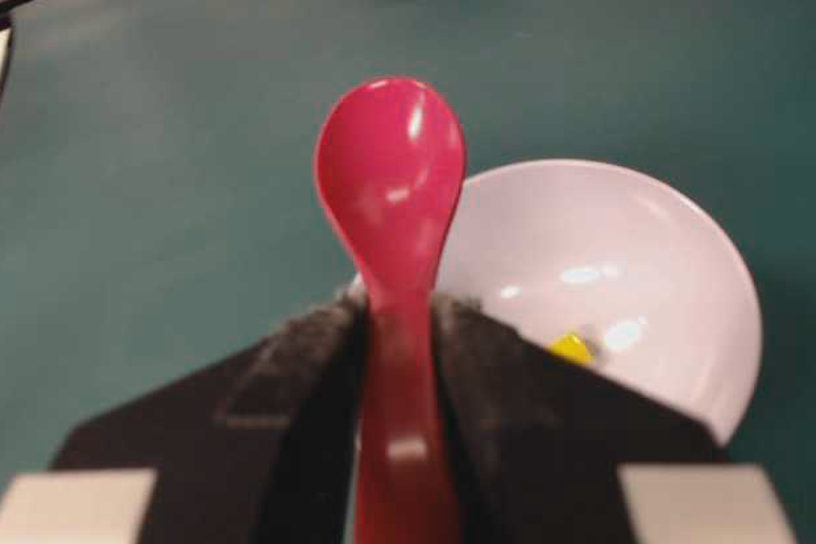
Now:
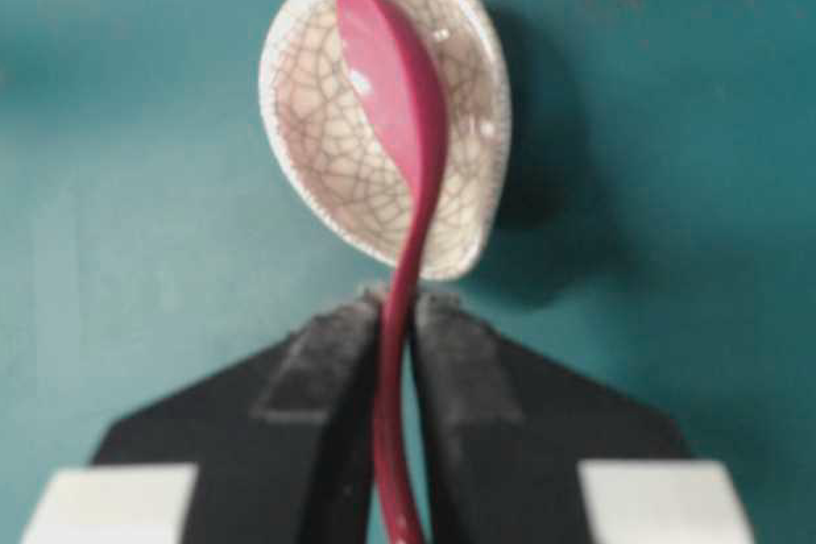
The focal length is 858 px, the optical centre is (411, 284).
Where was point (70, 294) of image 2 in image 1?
out of view
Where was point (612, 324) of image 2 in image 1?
out of view
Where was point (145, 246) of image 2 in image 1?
out of view
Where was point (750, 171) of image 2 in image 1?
out of view
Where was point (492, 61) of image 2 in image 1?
out of view
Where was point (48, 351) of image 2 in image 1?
out of view
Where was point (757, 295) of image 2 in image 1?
out of view
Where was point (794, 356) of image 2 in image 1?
out of view
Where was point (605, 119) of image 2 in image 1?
out of view
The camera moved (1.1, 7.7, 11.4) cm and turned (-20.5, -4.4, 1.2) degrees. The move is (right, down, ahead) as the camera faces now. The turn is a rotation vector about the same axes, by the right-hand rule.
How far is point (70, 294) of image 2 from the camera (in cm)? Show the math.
Match in image 1: out of view, so can't triangulate
Depth ≈ 24.9 cm
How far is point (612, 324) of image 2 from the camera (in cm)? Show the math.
Match in image 1: out of view, so can't triangulate
Depth ≈ 19.5 cm
